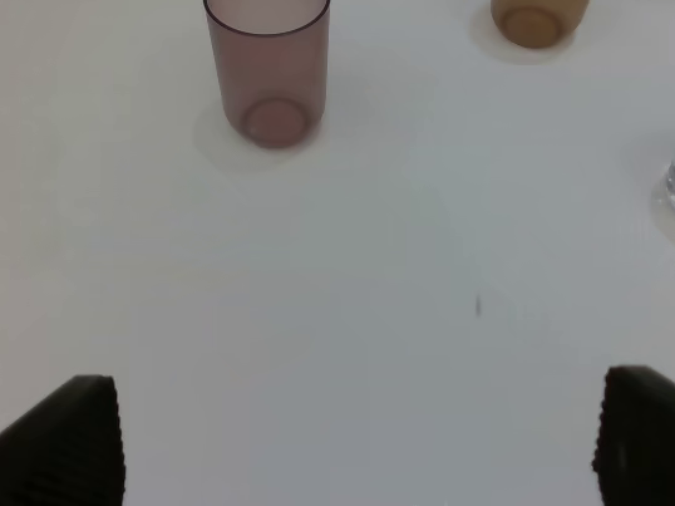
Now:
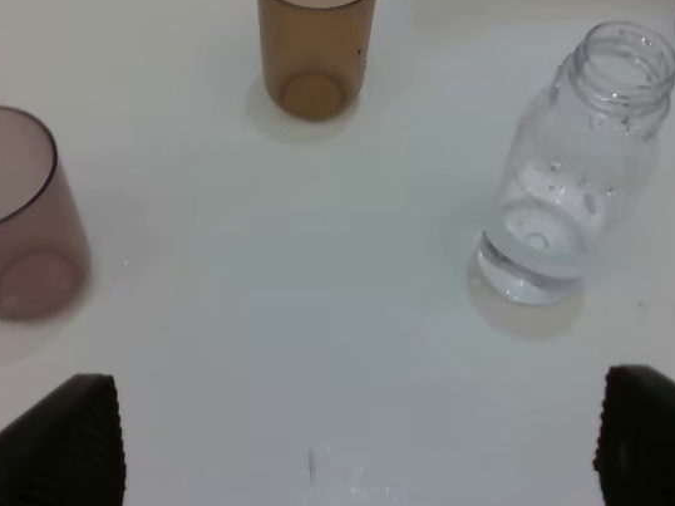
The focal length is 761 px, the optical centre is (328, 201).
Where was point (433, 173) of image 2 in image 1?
[634, 109]
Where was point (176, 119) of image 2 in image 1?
[405, 29]
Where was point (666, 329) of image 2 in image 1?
out of view
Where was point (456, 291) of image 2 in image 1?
[639, 206]
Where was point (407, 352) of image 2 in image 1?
[583, 243]
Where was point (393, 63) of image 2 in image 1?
[612, 14]
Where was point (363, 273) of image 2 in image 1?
[552, 175]
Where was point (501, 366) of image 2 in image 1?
[672, 273]
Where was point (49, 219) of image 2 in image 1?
[311, 50]
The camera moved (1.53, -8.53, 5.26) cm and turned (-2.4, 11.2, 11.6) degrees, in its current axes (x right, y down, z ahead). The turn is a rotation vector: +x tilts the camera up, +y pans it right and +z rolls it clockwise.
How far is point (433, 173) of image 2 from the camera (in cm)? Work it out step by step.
Same point in image 1: (634, 109)
Lens distortion: small
With the camera's turn undone = (634, 109) rotated by (2.4, -11.2, -11.6) degrees = (448, 40)
Parallax in y = 40 - 173 = -133 px
Pixels from centre = 40 - 201 = -161 px
Depth = (focal length × move down - pixels from centre × move ahead) / parallax = (761 × (-8.53) - (-161) × 5.26) / (-133) = (-6491.33 - (-846.86)) / (-133) = -5644.47 / (-133) = 42.4 cm
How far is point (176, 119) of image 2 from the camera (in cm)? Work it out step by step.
Same point in image 1: (405, 29)
Lens distortion: small
With the camera's turn undone = (405, 29) rotated by (2.4, -11.2, -11.6) degrees = (217, -2)
Parallax in y = -2 - 119 = -121 px
Pixels from centre = -2 - 201 = -203 px
Depth = (focal length × move down - pixels from centre × move ahead) / parallax = (761 × (-8.53) - (-203) × 5.26) / (-121) = (-6491.33 - (-1067.78)) / (-121) = -5423.55 / (-121) = 44.8 cm
